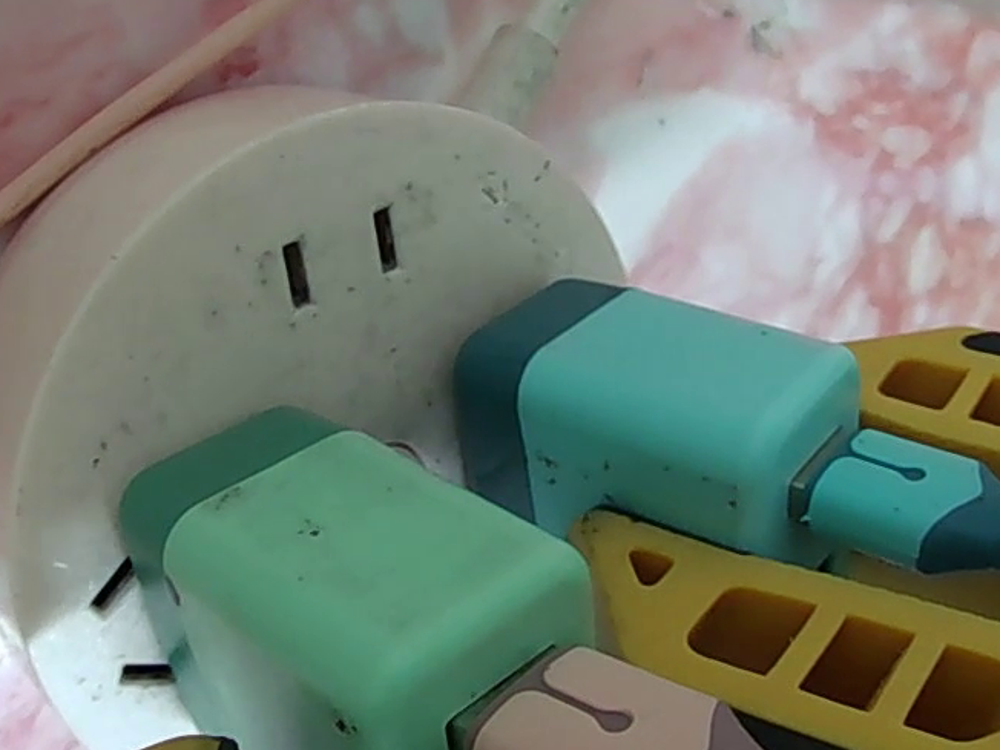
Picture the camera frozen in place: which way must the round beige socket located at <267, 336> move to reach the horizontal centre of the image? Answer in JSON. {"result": "right"}
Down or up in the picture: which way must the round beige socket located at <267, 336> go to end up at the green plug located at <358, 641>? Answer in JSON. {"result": "down"}
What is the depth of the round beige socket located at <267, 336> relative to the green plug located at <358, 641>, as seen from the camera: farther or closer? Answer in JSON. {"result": "farther"}
